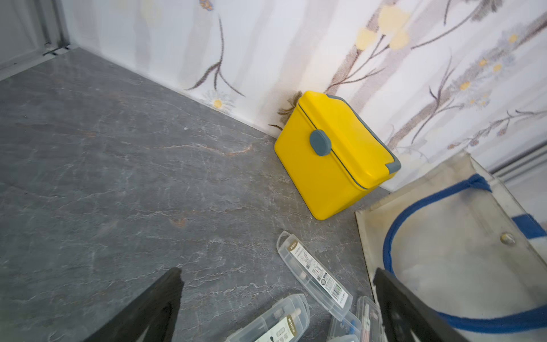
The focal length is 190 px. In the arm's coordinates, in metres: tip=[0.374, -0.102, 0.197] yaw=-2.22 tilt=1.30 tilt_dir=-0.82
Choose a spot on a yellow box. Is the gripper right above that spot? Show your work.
Yellow box: at (337, 160)
Where the gripper would land: (194, 328)
Gap right in the picture ≈ 0.148 m
Gap up in the picture ≈ 0.207 m
Picture right, in the arm's axes = (cos(yaw), sin(yaw)) = (cos(-2.22), sin(-2.22)) = (-0.605, -0.797)
Picture up, in the arm's axes = (-sin(yaw), cos(yaw)) = (0.797, -0.605)
Move = gap right × picture right + gap up × picture up = 0.148 × (-0.605, -0.797) + 0.207 × (0.797, -0.605) = (0.075, -0.243) m
New position = tip + move = (0.374, -0.102) + (0.075, -0.243) = (0.449, -0.345) m
Distance to move = √(0.075² + (-0.243)²) = 0.254 m
Lined up (within 0.02 m)? 0.254 ≥ 0.02, so no
